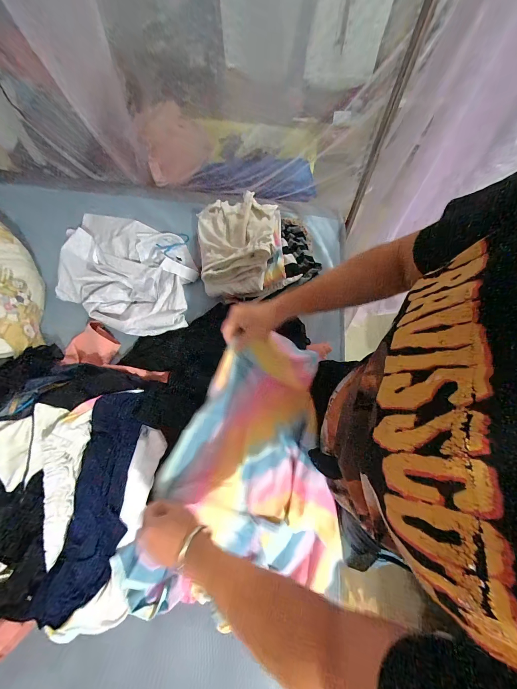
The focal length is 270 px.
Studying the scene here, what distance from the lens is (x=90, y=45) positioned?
2.578 feet

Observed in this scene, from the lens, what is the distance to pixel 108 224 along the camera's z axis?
2.959ft

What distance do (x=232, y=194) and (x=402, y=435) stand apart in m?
1.059

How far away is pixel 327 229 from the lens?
921 millimetres

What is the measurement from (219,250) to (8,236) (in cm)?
57.7

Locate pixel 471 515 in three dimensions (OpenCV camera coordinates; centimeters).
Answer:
(11.1, 9.0, 14.3)

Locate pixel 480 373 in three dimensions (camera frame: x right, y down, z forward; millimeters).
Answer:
(137, 18, 168)

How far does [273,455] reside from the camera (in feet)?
1.743

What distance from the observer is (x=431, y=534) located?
0.505ft

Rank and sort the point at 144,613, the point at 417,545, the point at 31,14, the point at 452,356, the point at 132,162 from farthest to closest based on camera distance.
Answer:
the point at 132,162 > the point at 31,14 > the point at 144,613 > the point at 452,356 > the point at 417,545

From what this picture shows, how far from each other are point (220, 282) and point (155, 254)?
0.918 ft

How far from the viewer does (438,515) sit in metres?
0.153

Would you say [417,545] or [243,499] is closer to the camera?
[417,545]

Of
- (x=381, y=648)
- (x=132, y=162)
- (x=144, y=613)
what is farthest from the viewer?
(x=132, y=162)

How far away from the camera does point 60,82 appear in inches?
30.80

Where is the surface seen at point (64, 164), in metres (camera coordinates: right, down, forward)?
(-0.746, -0.690, 1.048)

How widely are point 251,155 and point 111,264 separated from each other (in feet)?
2.635

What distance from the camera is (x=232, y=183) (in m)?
1.009

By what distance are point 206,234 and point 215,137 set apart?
2.629 feet

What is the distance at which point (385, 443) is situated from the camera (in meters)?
0.198

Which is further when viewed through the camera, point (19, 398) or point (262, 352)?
point (19, 398)

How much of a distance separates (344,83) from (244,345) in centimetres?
186.2

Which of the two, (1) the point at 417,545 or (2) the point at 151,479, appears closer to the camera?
(1) the point at 417,545
